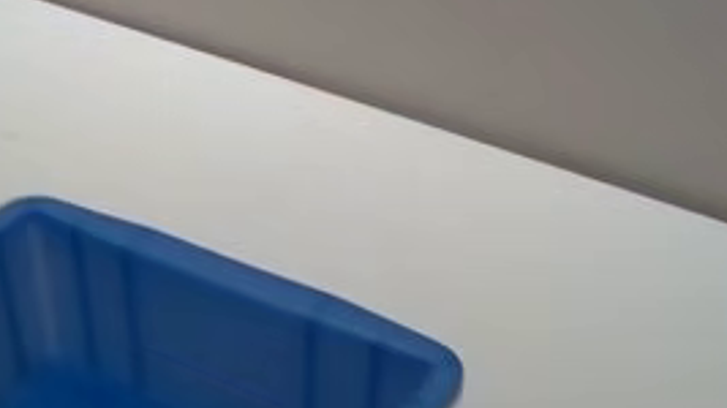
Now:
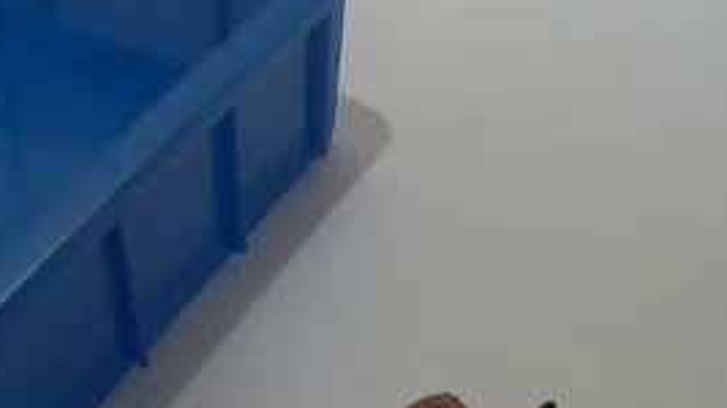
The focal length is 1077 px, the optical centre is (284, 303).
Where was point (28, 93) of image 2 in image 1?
out of view
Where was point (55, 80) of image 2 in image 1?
out of view
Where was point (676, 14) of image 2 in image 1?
[719, 394]
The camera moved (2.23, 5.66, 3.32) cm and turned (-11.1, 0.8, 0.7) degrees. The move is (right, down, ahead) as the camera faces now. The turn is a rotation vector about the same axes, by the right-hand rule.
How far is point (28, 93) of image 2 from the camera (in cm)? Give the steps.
Same point in image 1: out of view, so can't triangulate
Depth ≈ 34.5 cm
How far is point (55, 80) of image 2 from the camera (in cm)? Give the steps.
Same point in image 1: out of view, so can't triangulate
Depth ≈ 35.0 cm
